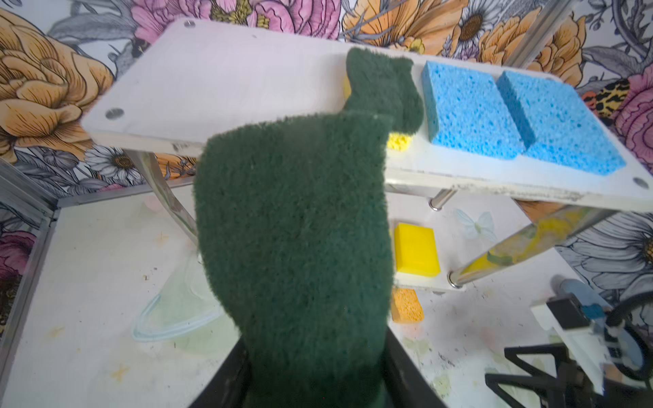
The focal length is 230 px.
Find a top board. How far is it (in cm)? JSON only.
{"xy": [218, 77], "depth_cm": 22.6}
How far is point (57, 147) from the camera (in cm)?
45.0
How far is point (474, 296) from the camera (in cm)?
49.0
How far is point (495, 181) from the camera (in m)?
0.189
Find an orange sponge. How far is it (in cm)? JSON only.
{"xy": [406, 308], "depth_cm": 43.2}
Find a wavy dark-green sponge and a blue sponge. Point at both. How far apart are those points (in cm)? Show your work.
Wavy dark-green sponge: at (384, 91), depth ≈ 19.9 cm
Blue sponge: at (563, 135), depth ≈ 20.7 cm
Gap across the image ≈ 16.8 cm
Depth gap = 20.7 - 19.9 = 0.8 cm
Total distance = √(gap across the image² + depth gap²) = √(16.8² + 0.8²) = 16.8 cm
